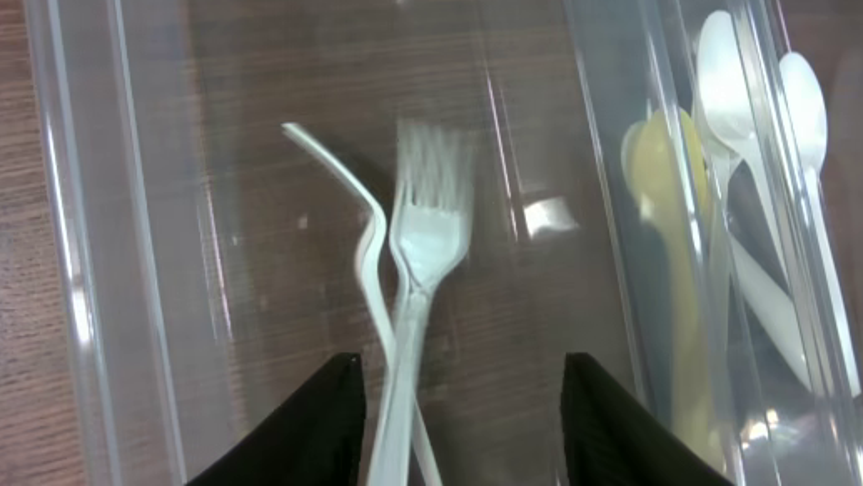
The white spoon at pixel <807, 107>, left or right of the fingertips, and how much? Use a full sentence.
To line the gripper up with the white spoon at pixel <807, 107>, it needs to move 0.159 meters to the right.
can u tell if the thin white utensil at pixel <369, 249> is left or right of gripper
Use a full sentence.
Measured against the claw, the thin white utensil at pixel <369, 249> lies left.
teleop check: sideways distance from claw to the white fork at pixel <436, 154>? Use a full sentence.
The left-right offset of the white fork at pixel <436, 154> with respect to the end effector is 0.012 meters to the left.
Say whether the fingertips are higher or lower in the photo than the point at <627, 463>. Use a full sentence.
In the photo, the fingertips appear higher than the point at <627, 463>.
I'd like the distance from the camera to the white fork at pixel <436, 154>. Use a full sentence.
The z-distance from the camera to the white fork at pixel <436, 154> is 0.218 meters.
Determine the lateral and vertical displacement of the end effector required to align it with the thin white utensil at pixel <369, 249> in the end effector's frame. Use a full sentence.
Aligning the claw with the thin white utensil at pixel <369, 249> in the end effector's frame takes 0.037 meters to the left and 0.040 meters down.
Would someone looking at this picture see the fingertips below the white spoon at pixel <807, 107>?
Yes.
